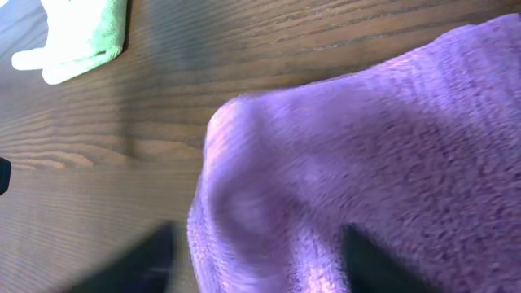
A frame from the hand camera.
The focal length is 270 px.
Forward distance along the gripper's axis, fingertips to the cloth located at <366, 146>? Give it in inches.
Approx. 2.1 inches.

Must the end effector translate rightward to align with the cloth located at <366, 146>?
Yes

